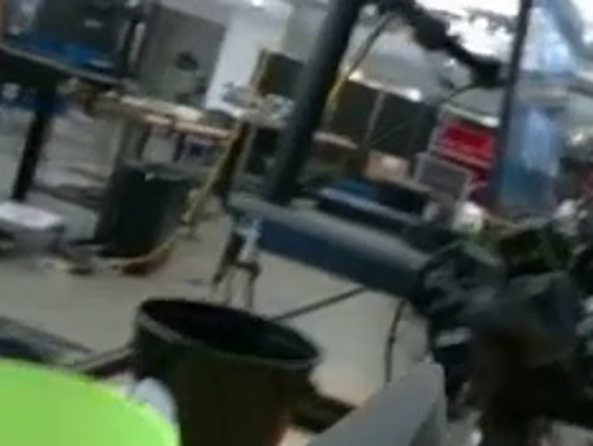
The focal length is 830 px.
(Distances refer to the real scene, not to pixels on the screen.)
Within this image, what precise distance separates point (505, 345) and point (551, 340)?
3.7 centimetres

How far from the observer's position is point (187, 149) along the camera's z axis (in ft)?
18.084

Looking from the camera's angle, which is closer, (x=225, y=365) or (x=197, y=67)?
(x=225, y=365)

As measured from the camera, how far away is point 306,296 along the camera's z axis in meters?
4.118

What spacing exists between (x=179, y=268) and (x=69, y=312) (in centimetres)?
119.3

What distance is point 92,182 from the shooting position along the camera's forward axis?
5663 millimetres

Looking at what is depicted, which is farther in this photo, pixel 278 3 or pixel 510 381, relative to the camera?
pixel 278 3

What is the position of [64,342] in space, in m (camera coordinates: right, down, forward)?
(-0.855, 0.465, 3.448)

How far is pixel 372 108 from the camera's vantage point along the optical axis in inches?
196.19

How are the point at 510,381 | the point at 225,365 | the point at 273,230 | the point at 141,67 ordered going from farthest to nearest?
the point at 141,67, the point at 273,230, the point at 510,381, the point at 225,365

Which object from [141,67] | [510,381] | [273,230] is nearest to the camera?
[510,381]

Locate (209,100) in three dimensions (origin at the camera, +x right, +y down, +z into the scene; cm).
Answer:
(-50.2, -76.2, 549.7)

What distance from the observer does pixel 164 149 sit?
544.9cm

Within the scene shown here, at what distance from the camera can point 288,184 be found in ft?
4.173

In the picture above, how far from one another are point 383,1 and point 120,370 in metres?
0.726

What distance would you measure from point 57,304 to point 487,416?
11.044 feet

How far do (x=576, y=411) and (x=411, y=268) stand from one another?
11.78 inches

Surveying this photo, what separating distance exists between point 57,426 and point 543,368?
0.431 meters

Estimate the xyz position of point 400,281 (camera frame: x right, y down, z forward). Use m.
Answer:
(0.146, 0.081, 1.143)

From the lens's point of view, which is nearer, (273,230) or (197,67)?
(273,230)

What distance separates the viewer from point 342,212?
1346 millimetres

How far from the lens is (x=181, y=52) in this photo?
5.515 metres

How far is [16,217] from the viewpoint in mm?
4573
